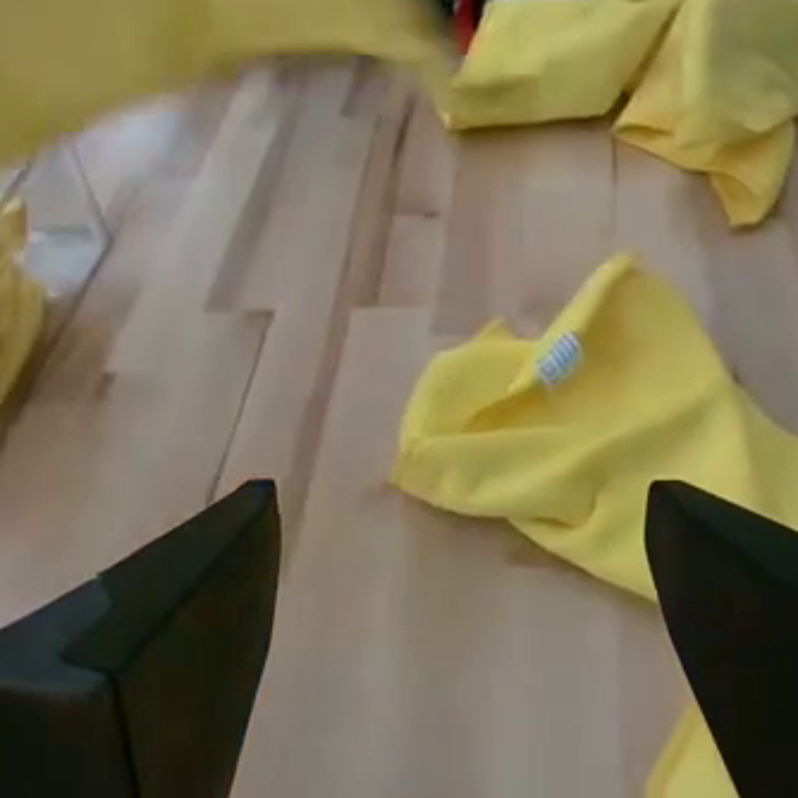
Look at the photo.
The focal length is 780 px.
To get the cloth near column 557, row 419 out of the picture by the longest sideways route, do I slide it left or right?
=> left
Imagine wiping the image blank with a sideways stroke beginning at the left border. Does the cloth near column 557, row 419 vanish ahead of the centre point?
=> no
